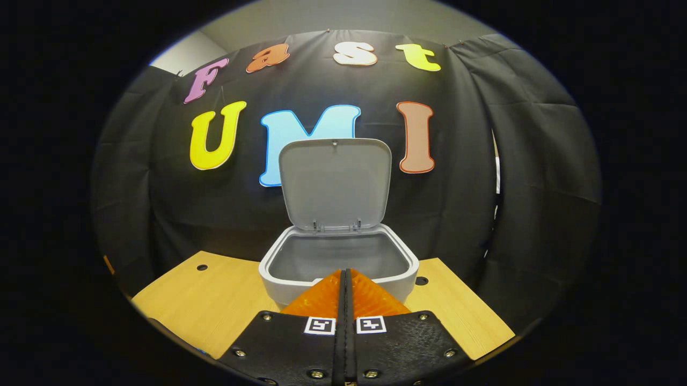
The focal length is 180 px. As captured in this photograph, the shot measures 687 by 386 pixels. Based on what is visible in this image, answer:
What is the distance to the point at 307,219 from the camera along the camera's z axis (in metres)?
0.326

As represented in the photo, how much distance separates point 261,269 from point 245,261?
589mm

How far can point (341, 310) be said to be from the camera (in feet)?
0.260

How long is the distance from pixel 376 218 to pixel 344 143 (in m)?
0.175

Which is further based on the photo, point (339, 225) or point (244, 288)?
point (244, 288)

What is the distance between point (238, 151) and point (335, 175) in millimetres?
435

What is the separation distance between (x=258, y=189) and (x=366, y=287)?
53.4 centimetres

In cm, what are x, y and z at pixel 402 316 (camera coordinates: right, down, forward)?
(2.9, 6.8, 6.2)

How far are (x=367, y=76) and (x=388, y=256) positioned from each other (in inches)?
25.80

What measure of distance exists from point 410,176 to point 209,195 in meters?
0.778

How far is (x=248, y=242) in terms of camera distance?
0.578 metres

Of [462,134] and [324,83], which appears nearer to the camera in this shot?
[324,83]

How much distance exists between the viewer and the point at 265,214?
55.0 cm

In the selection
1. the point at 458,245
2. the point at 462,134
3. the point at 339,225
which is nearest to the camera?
the point at 339,225

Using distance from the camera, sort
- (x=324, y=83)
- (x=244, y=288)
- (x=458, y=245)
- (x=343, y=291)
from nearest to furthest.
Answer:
(x=343, y=291), (x=244, y=288), (x=324, y=83), (x=458, y=245)

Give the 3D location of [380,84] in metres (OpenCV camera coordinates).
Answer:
(0.128, -0.464, 0.475)

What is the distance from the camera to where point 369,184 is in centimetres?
31.3

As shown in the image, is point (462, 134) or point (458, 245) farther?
point (458, 245)

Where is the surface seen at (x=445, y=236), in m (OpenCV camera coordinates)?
(0.425, 0.182, 0.614)

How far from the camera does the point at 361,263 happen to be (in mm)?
342

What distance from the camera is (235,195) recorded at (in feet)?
1.742

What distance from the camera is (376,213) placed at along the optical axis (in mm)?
333

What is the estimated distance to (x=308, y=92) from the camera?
1.557 ft
